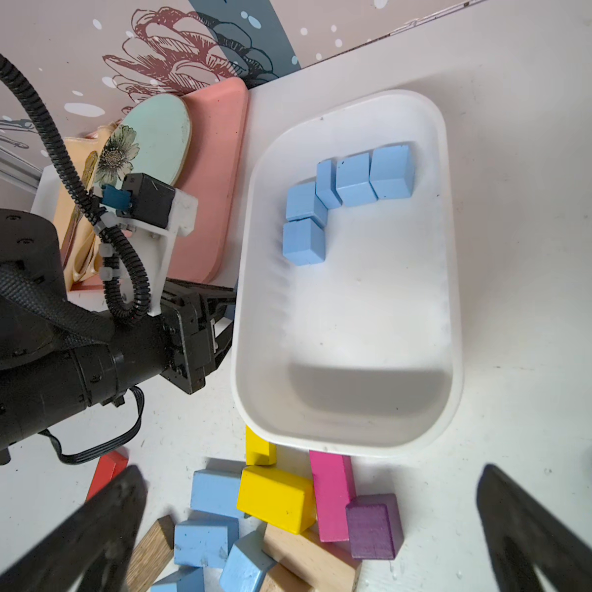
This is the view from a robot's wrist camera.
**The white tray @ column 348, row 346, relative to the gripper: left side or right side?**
Right

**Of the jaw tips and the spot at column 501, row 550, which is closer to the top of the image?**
The jaw tips

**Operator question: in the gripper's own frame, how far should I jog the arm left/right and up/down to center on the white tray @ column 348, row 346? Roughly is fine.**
Right: 3 cm and down: 8 cm

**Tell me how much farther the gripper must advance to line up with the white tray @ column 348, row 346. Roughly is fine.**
Approximately 17 cm

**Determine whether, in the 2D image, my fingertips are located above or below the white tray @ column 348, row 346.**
Below

